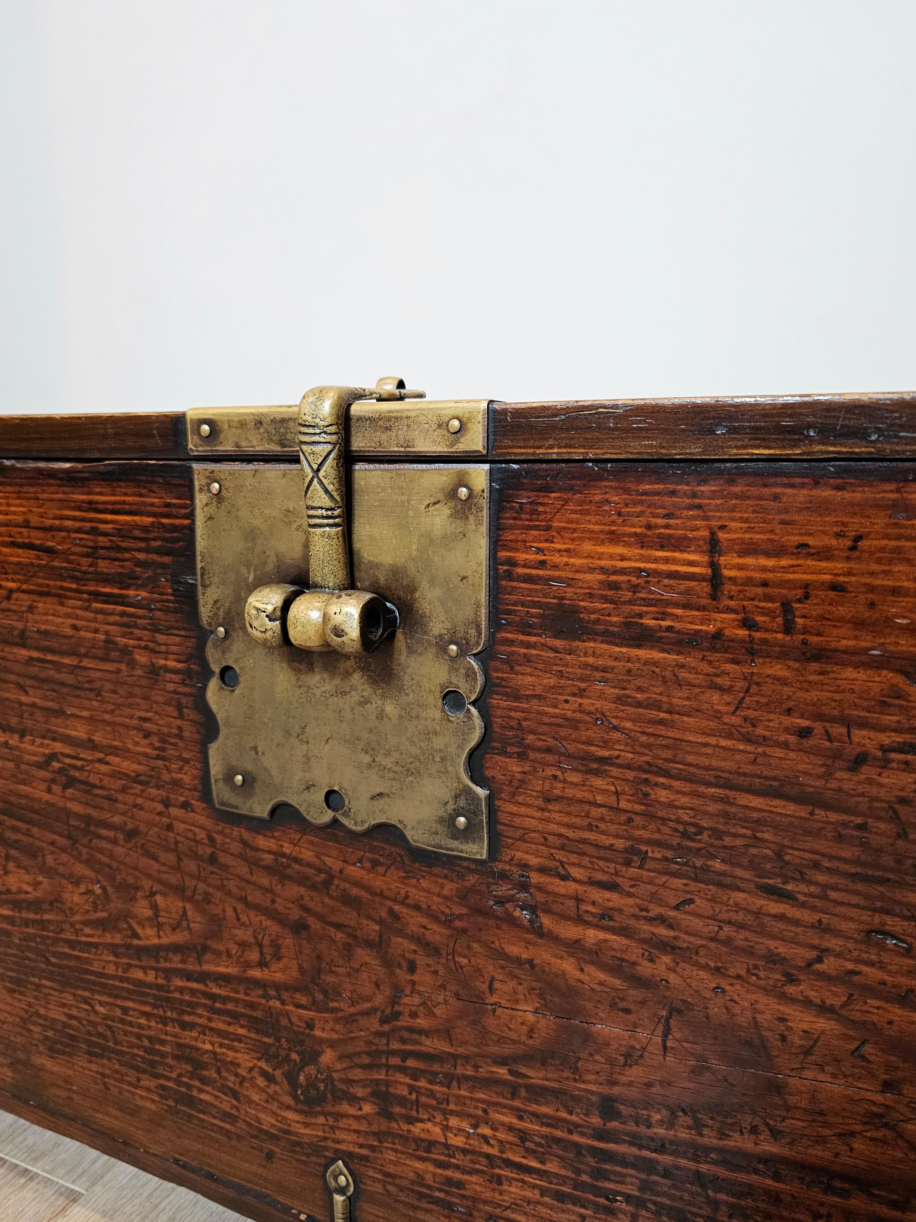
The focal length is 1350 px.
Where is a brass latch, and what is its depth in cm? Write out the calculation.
Position in the image: (346, 616)
Opposite edges: (324, 389), (364, 829)
Size in the image = sqrt((364 - 324)^2 + (829 - 389)^2) = 442 px
Physical size ≈ 19.4 cm
Distance = focal length * physical size / size in the image = 1350 * 19.4 / 442 = 59.3 cm
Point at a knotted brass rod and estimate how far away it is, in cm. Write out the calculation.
Position in the image: (332, 473)
Opposite edges: (318, 588), (345, 388)
Size in the image = sqrt((345 - 318)^2 + (588 - 388)^2) = 202 px
Physical size ≈ 8.6 cm
Distance = focal length * physical size / size in the image = 1350 * 8.6 / 202 = 57.5 cm
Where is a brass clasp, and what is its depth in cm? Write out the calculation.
Position in the image: (326, 542)
Opposite edges: (314, 649), (343, 388)
Size in the image = sqrt((343 - 314)^2 + (649 - 388)^2) = 263 px
Physical size ≈ 11.2 cm
Distance = focal length * physical size / size in the image = 1350 * 11.2 / 263 = 57.5 cm
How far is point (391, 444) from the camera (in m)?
0.57
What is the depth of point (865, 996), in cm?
53.2
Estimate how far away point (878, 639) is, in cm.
51.0
